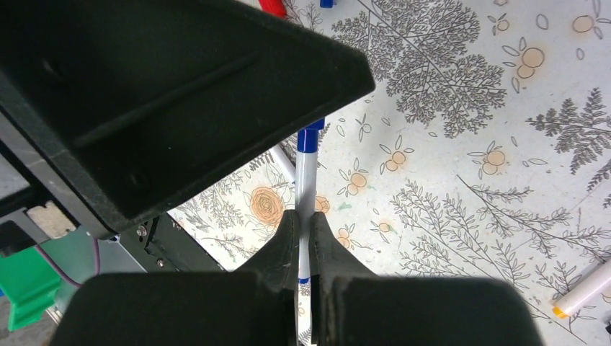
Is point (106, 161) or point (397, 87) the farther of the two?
point (397, 87)

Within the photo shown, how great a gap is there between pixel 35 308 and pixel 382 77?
0.790 meters

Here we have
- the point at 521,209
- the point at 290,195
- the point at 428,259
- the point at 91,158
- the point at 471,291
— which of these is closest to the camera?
the point at 471,291

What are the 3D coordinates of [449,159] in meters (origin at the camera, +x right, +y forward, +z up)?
(0.095, 0.210, 0.011)

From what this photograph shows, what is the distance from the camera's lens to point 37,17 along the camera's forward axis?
0.072m

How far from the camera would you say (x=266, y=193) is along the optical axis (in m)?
0.295

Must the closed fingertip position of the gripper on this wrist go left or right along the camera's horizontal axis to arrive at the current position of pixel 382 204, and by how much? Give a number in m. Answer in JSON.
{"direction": "right", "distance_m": 0.059}

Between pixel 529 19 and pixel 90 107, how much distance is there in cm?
21.0

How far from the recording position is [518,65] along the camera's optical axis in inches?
6.97

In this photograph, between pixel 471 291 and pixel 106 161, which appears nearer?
pixel 471 291

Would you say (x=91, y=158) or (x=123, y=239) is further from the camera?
(x=123, y=239)

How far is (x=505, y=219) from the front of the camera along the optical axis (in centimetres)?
20.5

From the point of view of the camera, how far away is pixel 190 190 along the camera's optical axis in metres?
0.084

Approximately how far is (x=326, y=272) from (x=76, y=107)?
7.2 centimetres

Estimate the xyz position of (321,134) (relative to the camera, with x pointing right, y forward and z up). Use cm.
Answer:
(1.1, 24.9, 3.4)

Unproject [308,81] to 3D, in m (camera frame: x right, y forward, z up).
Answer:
(0.000, 0.091, 0.028)

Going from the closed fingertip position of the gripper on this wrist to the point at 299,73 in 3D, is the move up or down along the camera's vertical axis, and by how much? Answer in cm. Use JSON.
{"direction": "up", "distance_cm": 4.8}

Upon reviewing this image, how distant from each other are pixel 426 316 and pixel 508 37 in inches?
7.84

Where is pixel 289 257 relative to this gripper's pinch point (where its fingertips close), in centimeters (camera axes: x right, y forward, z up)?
(-0.5, -6.1, -0.5)

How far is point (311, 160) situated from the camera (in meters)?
0.131

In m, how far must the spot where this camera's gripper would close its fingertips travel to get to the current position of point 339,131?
0.109

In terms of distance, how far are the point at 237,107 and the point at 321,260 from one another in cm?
4.9

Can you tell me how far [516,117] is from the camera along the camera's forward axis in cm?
18.5

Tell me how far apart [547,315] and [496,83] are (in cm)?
16.1

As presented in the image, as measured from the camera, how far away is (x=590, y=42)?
0.526ft

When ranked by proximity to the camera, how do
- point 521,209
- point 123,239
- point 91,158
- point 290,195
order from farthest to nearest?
1. point 123,239
2. point 290,195
3. point 521,209
4. point 91,158

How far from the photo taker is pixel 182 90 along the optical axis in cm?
8.3
